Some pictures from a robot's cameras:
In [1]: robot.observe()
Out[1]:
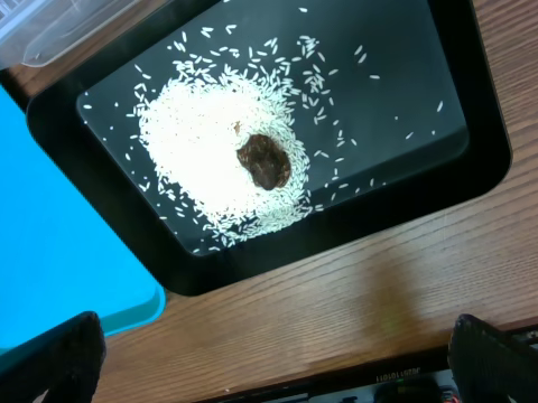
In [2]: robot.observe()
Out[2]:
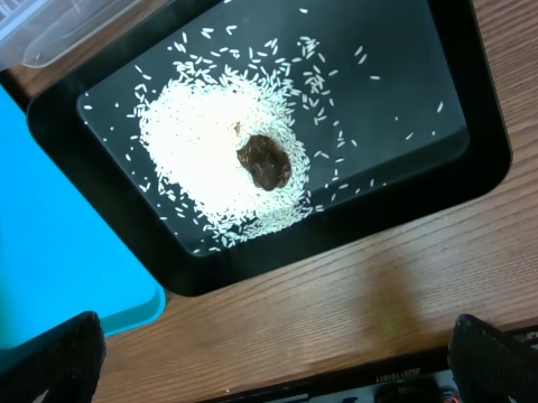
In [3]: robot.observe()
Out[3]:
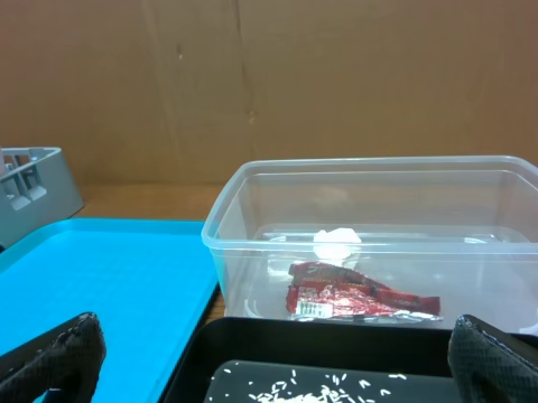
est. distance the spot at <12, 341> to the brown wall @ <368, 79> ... 54.2 cm.
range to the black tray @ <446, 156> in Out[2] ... 25.7 cm.
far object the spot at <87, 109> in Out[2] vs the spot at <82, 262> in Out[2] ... The spot at <82, 262> in Out[2].
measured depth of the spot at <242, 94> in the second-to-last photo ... 25.0 cm.
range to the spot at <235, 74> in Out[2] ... 24.4 cm.
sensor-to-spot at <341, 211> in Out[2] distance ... 28.4 cm.
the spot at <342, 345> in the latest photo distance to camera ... 28.3 cm.
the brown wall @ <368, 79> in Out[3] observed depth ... 54.1 cm.
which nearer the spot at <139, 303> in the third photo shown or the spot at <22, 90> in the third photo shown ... The spot at <139, 303> in the third photo shown.
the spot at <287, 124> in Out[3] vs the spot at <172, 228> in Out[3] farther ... The spot at <287, 124> in Out[3].
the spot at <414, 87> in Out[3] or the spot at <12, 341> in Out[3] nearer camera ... The spot at <12, 341> in Out[3].
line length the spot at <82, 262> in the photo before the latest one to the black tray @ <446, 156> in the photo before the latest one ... 33.5 cm.
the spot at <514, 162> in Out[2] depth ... 25.2 cm.
